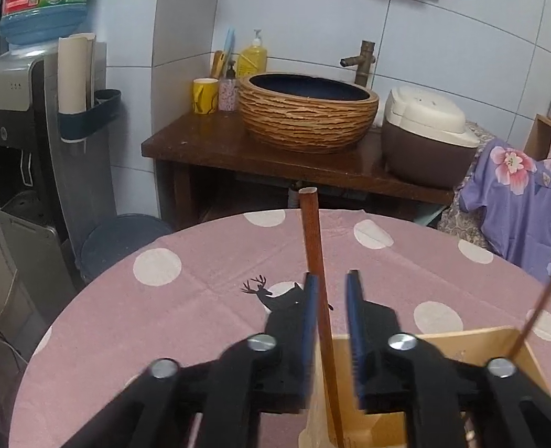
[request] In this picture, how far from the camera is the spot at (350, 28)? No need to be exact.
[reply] 0.91 metres
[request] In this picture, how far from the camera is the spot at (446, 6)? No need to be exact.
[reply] 0.78 metres
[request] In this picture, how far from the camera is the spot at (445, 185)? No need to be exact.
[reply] 0.68 metres
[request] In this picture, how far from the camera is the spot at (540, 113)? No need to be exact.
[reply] 0.90 metres
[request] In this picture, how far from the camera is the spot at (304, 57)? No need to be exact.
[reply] 0.99 metres
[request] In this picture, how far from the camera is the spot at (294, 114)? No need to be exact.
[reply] 0.69 metres
